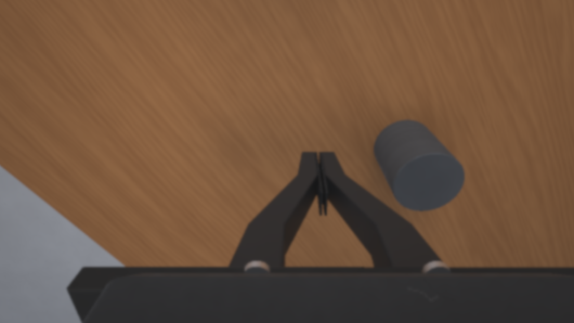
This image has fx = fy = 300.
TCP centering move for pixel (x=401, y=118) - Right: 4cm; up: 1cm.
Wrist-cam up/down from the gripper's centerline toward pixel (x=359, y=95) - Up.
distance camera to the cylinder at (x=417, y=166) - 12cm.
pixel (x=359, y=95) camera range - 14cm.
